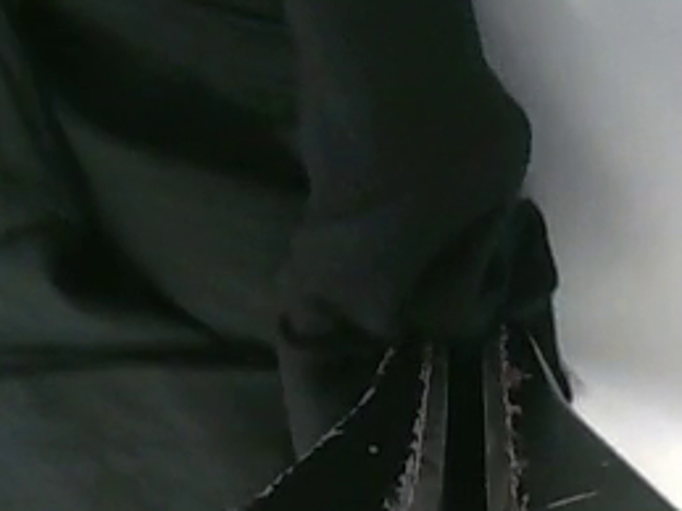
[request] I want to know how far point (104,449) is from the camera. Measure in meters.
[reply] 0.218 m
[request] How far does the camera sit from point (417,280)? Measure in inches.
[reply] 5.9 in
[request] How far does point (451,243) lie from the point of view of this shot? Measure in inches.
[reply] 5.9 in
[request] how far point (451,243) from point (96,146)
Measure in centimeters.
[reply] 7.1 cm
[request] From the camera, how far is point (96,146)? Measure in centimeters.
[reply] 18.6 cm
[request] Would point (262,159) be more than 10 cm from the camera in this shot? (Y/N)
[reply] Y
